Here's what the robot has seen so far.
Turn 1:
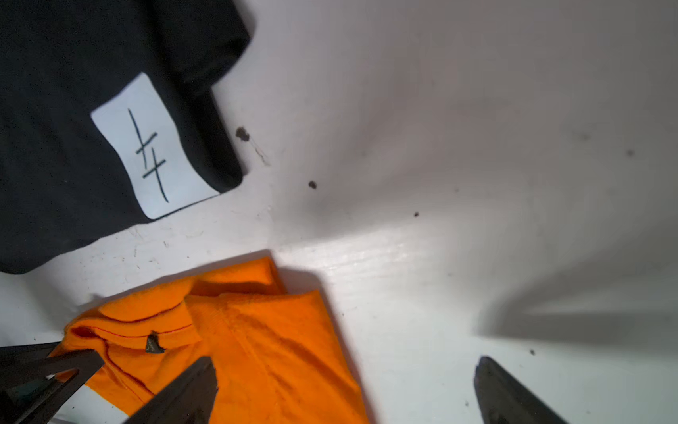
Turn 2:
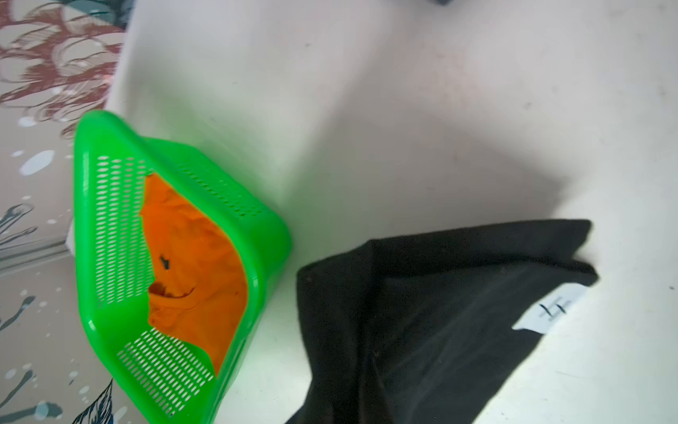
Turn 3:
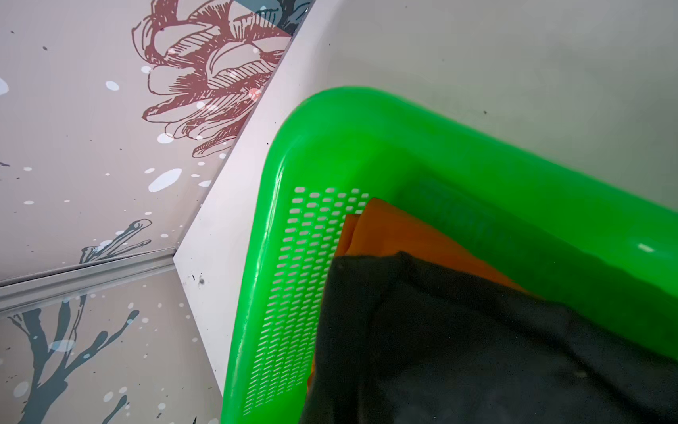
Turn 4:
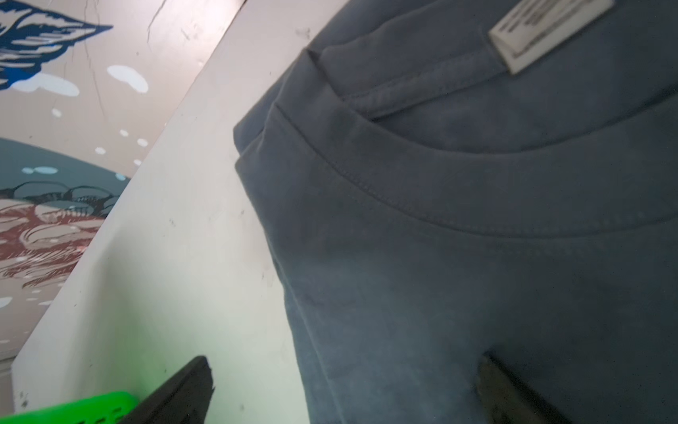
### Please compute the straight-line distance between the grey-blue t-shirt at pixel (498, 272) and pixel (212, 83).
20.1 cm

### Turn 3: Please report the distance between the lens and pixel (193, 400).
53.4 cm

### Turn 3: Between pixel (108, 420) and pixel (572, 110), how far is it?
71.5 cm

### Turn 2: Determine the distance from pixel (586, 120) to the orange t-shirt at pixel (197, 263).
39.5 cm

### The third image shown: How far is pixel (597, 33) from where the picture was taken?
13.3 cm

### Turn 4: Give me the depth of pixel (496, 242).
9.1 cm

